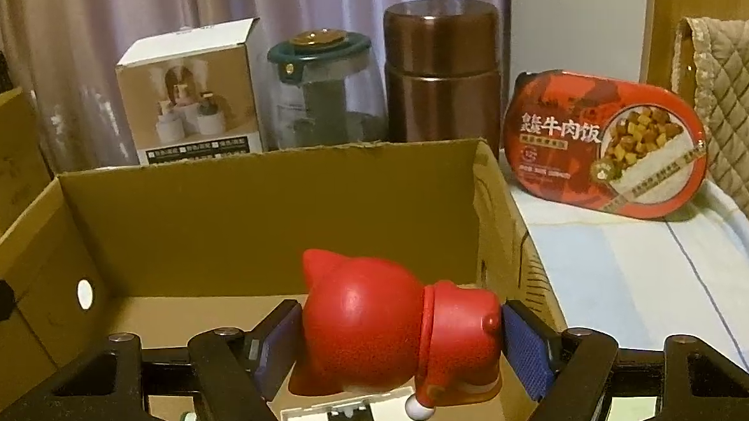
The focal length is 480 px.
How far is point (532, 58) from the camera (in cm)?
102.7
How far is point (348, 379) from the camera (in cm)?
12.2
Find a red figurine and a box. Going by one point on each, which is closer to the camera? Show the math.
Red figurine: pixel (376, 330), depth ≈ 12.1 cm
Box: pixel (185, 83), depth ≈ 39.6 cm
Compare the depths: 12.1 < 39.6
Closer to the camera: red figurine
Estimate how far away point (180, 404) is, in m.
0.268
